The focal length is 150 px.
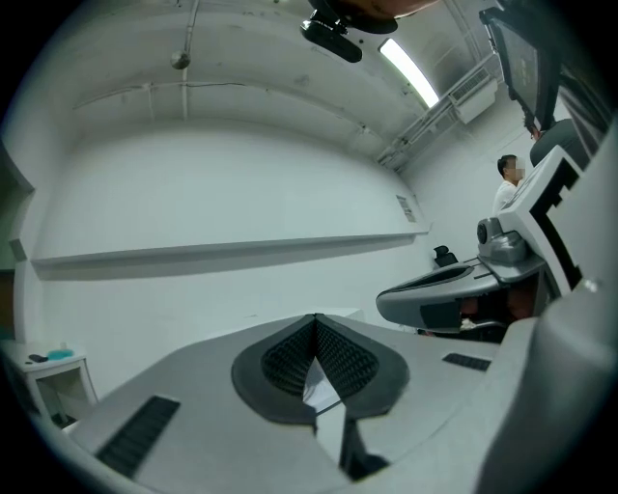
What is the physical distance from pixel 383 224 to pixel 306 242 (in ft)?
3.522

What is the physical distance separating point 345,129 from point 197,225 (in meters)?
2.239

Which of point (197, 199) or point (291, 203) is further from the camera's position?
point (291, 203)

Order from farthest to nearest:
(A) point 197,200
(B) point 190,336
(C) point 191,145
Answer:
(C) point 191,145, (A) point 197,200, (B) point 190,336

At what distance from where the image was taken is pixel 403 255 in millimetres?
1910

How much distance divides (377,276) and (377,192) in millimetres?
1204

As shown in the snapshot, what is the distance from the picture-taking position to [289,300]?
1046 mm

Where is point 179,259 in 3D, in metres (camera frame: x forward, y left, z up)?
(0.804, 0.904, -0.099)

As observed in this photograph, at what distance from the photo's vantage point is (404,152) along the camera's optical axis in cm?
228.3

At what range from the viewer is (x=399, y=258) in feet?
6.035

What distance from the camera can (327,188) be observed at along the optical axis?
146.7cm

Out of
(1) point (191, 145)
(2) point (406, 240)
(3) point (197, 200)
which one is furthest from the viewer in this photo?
(2) point (406, 240)

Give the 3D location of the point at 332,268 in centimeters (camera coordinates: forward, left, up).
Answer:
(131.2, -20.9, -22.0)

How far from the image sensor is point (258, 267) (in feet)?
3.416

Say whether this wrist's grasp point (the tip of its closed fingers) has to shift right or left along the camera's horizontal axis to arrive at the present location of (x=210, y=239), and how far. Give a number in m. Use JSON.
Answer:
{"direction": "left", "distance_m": 0.637}

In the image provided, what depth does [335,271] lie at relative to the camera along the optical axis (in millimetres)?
1314

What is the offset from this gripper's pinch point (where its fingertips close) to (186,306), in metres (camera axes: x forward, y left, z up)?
(0.622, 0.802, -0.345)

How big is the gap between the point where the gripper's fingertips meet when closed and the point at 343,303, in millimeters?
1240

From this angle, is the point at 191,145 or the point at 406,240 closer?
the point at 191,145

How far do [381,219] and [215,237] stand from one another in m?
1.761

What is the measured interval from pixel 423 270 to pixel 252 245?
256.9cm

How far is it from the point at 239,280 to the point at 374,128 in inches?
114.28

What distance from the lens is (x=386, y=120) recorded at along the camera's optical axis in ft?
5.887

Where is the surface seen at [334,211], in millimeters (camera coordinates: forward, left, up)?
(1371, -238, 320)

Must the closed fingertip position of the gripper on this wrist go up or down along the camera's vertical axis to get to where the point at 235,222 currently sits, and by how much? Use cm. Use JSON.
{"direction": "up", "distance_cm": 20.9}

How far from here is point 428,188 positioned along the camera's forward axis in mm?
2333

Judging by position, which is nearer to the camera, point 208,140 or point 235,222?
point 235,222
